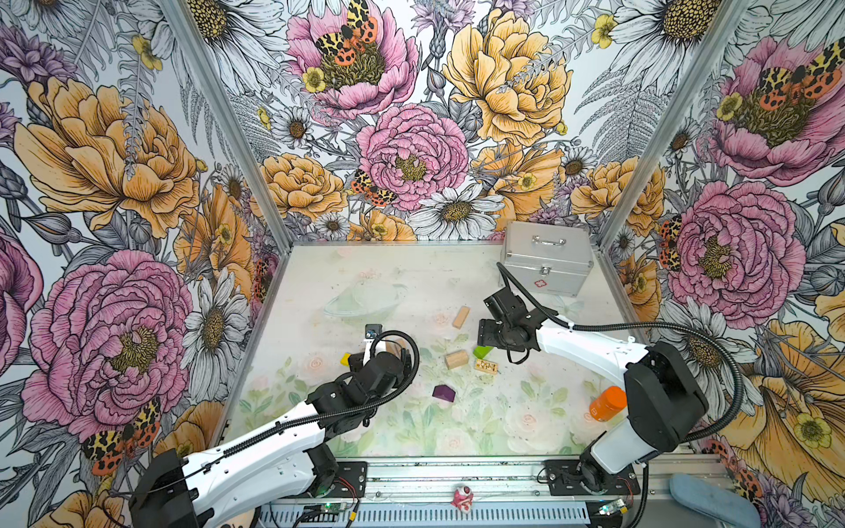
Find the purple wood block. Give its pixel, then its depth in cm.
(445, 392), 87.7 cm
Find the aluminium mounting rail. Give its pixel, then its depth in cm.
(643, 496), 70.7 cm
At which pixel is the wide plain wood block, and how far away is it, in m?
(454, 358), 0.920 m
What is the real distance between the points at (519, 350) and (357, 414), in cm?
41.8
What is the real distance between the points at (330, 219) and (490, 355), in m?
0.725
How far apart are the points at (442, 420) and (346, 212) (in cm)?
74.9
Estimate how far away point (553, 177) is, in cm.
107.2
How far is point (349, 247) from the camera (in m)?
1.247
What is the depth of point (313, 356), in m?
0.957
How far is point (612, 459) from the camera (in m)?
0.614
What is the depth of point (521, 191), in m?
1.109
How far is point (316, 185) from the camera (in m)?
1.085
